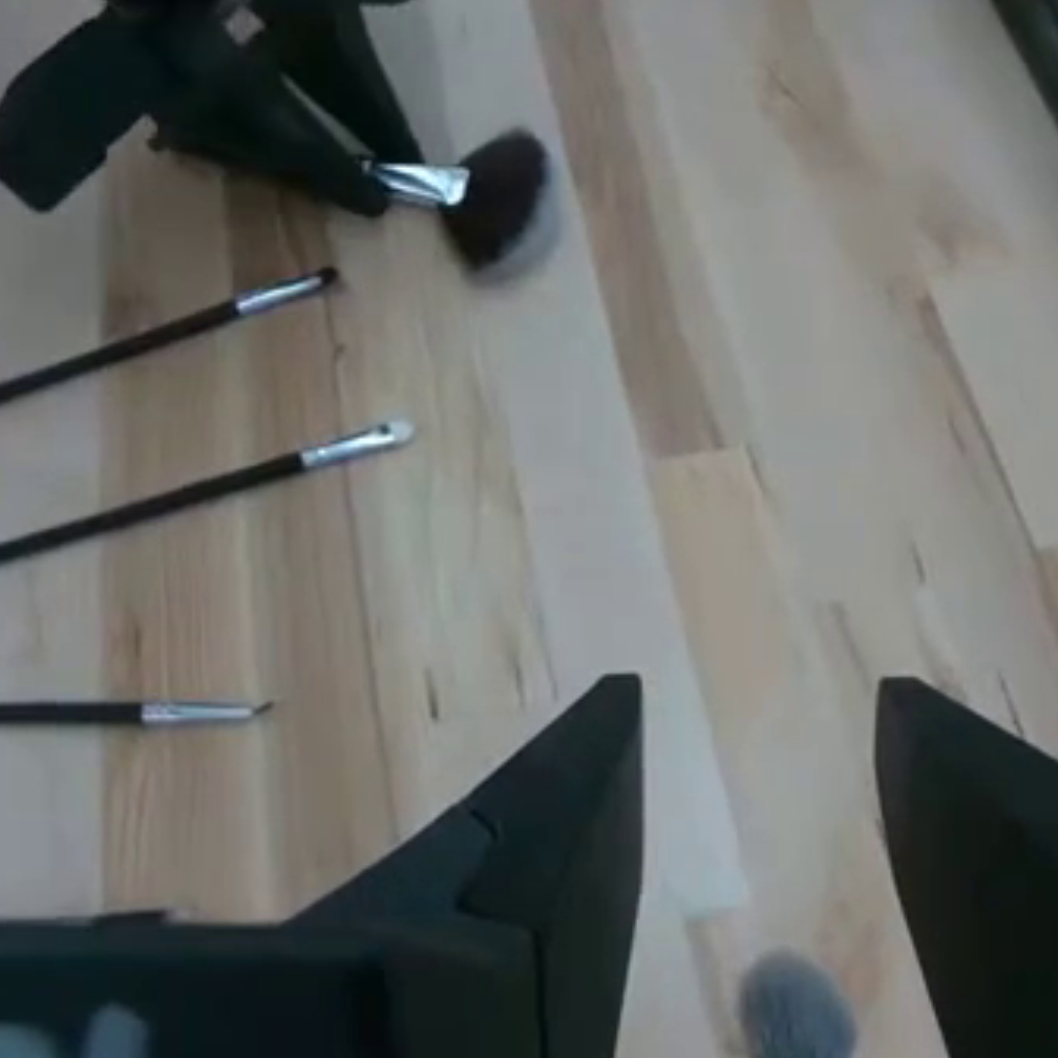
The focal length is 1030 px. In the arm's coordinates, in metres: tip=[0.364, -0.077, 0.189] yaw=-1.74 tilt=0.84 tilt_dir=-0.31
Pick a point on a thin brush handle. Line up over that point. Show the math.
Thin brush handle: at (259, 303)
Where the gripper would land: (594, 918)
Error right in the image ≈ -0.123 m
Error up in the image ≈ 0.198 m
Image right, in the arm's axes = (cos(yaw), sin(yaw)) = (cos(-1.74), sin(-1.74)) = (-0.168, -0.986)
Image up, in the arm's axes = (-sin(yaw), cos(yaw)) = (0.986, -0.168)
Move = error right × image right + error up × image up = -0.123 × (-0.168, -0.986) + 0.198 × (0.986, -0.168) = (0.216, 0.088) m
New position = tip + move = (0.364, -0.077) + (0.216, 0.088) = (0.580, 0.011) m
Distance to move = √(0.216² + 0.088²) = 0.233 m
Lined up already (within 0.02 m)? 0.233 ≥ 0.02, so no
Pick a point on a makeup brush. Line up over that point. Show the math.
Makeup brush: at (489, 196)
Where the gripper would land: (594, 918)
Error right in the image ≈ -0.050 m
Error up in the image ≈ 0.260 m
Image right, in the arm's axes = (cos(yaw), sin(yaw)) = (cos(-1.74), sin(-1.74)) = (-0.168, -0.986)
Image up, in the arm's axes = (-sin(yaw), cos(yaw)) = (0.986, -0.168)
Move = error right × image right + error up × image up = -0.050 × (-0.168, -0.986) + 0.260 × (0.986, -0.168) = (0.265, 0.006) m
New position = tip + move = (0.364, -0.077) + (0.265, 0.006) = (0.629, -0.071) m
Distance to move = √(0.265² + 0.006²) = 0.265 m
Lined up already (within 0.02 m)? 0.265 ≥ 0.02, so no
